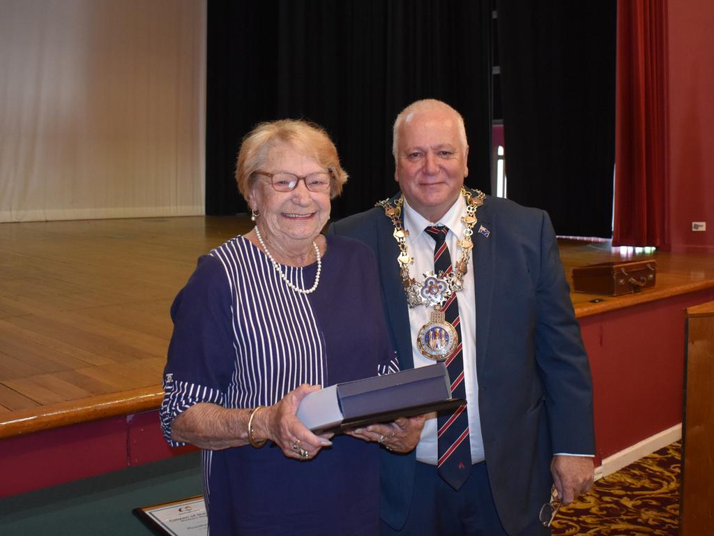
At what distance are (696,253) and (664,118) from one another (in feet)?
4.10

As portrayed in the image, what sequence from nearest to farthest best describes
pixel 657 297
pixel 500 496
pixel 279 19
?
pixel 500 496 → pixel 657 297 → pixel 279 19

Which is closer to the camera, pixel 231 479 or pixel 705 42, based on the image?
pixel 231 479

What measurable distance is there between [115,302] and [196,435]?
3.29 metres

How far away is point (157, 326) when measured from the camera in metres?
3.76

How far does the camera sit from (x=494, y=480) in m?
1.88

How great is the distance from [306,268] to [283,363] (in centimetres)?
21

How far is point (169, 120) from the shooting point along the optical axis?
42.5 feet

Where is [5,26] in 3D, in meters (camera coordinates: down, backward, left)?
(-3.25, -10.86, 4.73)

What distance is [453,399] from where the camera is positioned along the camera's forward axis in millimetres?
1313

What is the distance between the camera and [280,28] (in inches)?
480

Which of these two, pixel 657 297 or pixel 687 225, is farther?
pixel 687 225

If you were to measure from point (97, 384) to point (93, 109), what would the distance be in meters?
10.2

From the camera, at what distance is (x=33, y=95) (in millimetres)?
11305

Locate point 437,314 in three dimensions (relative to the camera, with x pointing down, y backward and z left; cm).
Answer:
(11, -193, -19)

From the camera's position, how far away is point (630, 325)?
397cm

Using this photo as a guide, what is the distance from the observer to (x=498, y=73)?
34.6ft

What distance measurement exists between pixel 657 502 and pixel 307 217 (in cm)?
260

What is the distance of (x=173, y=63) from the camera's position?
1284cm

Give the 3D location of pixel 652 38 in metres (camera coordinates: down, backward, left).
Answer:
(-2.07, -7.27, -2.66)

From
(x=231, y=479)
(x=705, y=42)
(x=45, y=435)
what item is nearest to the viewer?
(x=231, y=479)

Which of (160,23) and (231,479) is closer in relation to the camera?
(231,479)

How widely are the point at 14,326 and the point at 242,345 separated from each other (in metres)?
2.73
